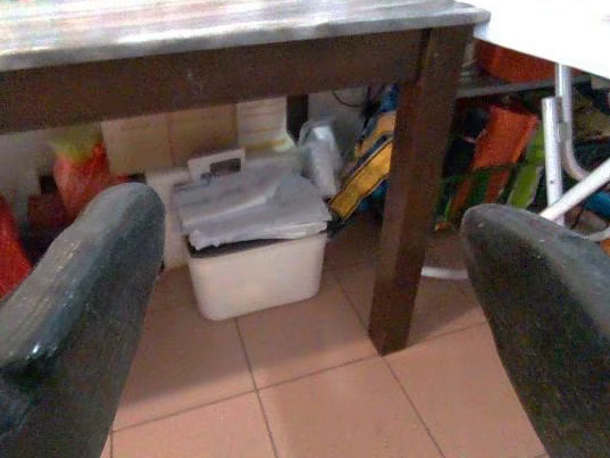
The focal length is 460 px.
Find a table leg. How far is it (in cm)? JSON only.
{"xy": [426, 100], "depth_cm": 65.9}
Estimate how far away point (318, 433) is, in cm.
83.9
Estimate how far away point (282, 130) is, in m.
1.151
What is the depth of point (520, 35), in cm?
56.3
